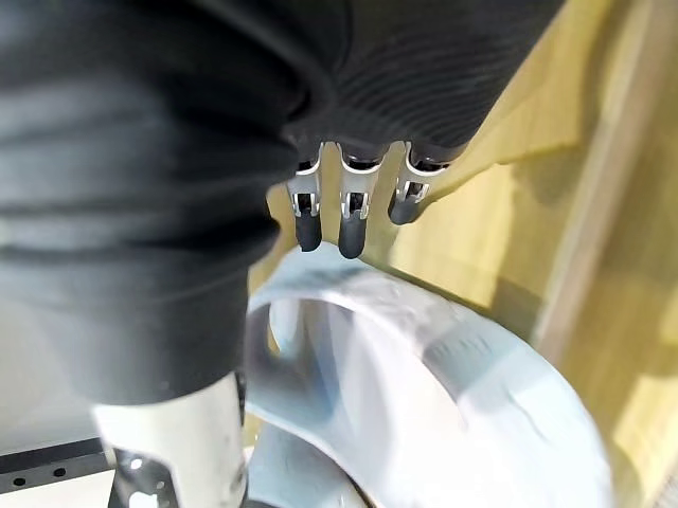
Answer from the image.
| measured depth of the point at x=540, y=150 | 82 millimeters |
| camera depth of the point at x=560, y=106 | 76 millimeters |
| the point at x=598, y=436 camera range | 96 millimeters |
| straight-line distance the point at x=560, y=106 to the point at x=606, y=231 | 39 millimeters |
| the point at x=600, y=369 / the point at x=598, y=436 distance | 61 millimeters |
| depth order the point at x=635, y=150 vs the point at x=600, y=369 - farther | the point at x=600, y=369 |
